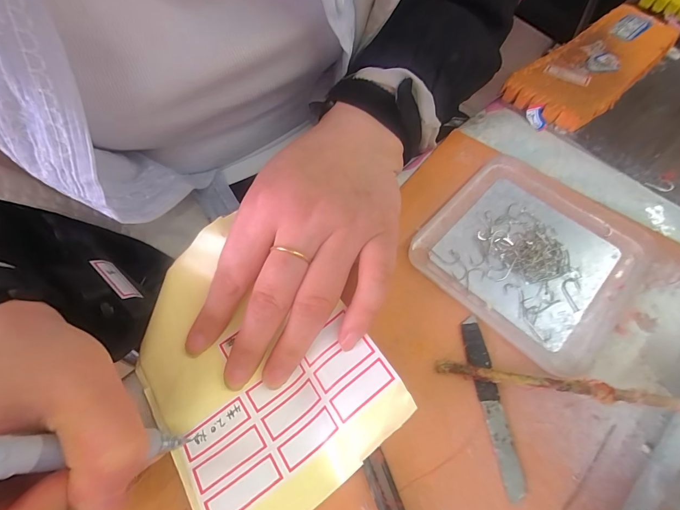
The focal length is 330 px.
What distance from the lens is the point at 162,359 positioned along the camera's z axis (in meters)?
0.18

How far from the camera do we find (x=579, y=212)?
0.21 meters

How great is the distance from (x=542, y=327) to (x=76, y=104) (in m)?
0.24

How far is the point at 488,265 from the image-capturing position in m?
0.20

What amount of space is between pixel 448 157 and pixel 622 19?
0.24 metres

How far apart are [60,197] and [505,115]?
0.32 m

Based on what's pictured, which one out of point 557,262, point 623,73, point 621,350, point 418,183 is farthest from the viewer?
point 623,73

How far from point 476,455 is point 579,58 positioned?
319 mm

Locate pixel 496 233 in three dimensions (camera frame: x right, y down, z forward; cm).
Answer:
(9.6, -1.3, 20.2)

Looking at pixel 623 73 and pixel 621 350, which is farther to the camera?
pixel 623 73

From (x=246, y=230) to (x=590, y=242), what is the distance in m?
0.20

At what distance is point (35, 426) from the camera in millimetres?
115

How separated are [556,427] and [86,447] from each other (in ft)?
0.63

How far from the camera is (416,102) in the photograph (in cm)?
21.4

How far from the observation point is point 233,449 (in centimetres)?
15.5

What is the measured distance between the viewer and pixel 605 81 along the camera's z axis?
0.26 m

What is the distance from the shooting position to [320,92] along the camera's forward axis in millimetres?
265

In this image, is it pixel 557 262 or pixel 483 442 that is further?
pixel 557 262

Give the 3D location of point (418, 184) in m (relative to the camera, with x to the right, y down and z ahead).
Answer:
(0.054, -0.049, 0.229)

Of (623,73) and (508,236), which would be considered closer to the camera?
(508,236)

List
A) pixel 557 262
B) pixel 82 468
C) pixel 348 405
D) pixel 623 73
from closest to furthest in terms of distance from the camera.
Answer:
pixel 82 468 → pixel 348 405 → pixel 557 262 → pixel 623 73

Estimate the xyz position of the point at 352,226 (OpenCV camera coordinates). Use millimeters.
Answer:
(6, -14, 162)

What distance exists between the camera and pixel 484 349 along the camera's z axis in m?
0.17
